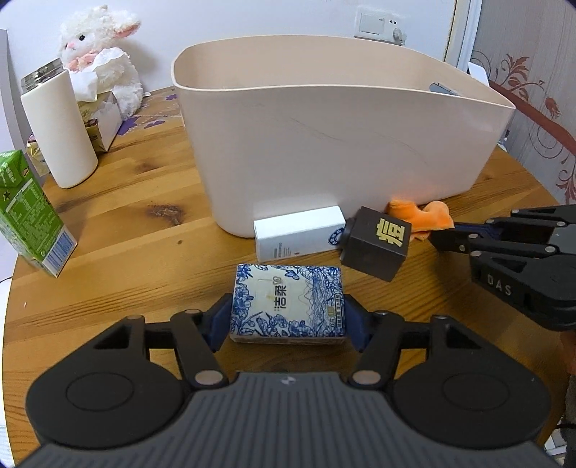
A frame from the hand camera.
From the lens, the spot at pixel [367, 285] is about 0.18 m away.
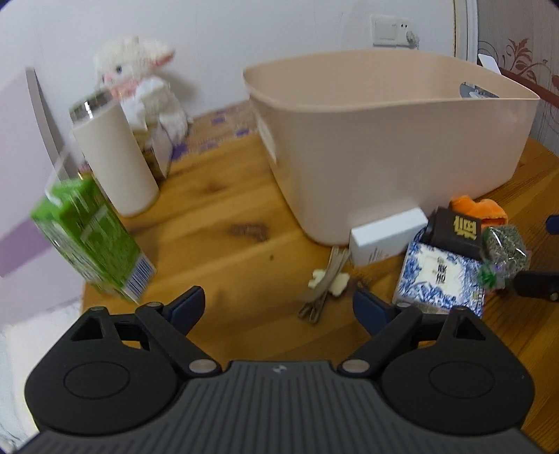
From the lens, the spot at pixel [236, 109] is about 0.51 m away.
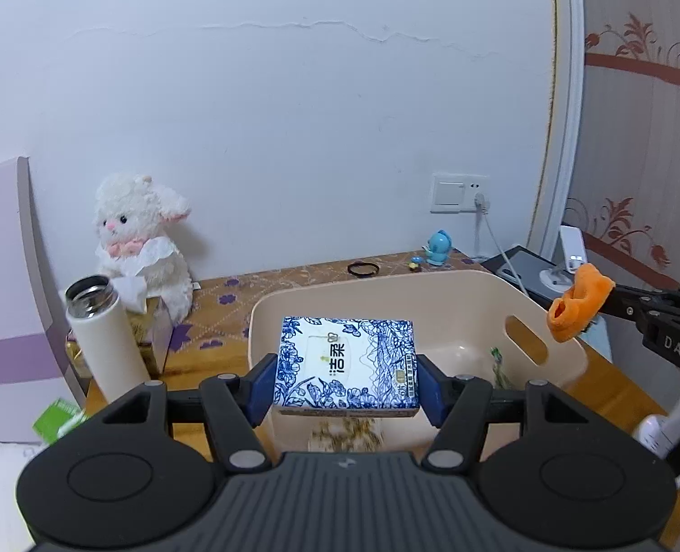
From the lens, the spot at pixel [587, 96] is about 0.65 m away.
